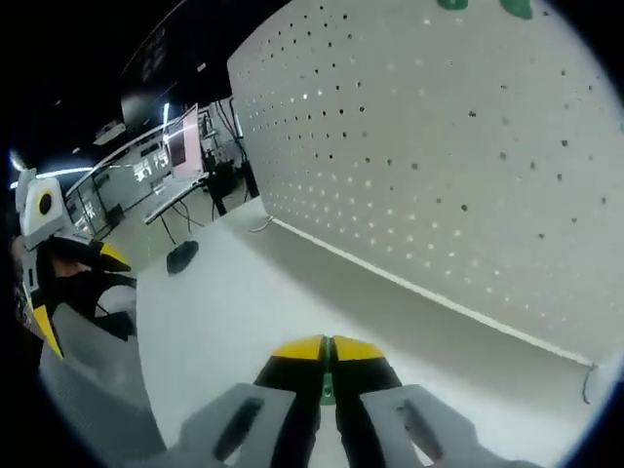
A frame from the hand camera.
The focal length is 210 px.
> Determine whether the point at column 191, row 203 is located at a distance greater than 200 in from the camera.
No.
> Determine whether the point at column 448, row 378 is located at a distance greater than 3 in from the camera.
Yes.
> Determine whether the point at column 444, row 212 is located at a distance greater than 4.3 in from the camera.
Yes.
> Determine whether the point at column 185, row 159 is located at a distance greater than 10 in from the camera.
Yes.
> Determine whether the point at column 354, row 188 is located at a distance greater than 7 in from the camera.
Yes.
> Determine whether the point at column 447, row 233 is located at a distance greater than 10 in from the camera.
No.
